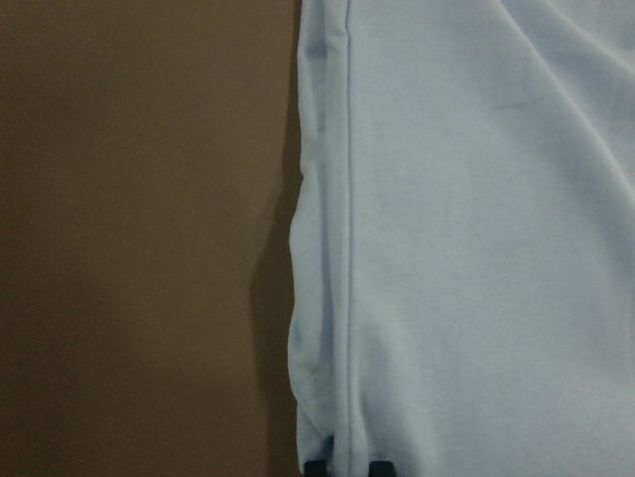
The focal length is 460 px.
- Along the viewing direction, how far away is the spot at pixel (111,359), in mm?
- Looks like 157 mm.
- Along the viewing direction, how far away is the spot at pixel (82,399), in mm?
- Looks like 152 mm.
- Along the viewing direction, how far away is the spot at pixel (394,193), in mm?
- Looks like 183 mm.
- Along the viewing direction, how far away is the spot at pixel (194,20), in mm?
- Looks like 188 mm.
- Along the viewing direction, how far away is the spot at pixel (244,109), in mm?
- Looks like 184 mm.
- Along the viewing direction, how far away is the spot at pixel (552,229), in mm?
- Looks like 198 mm.
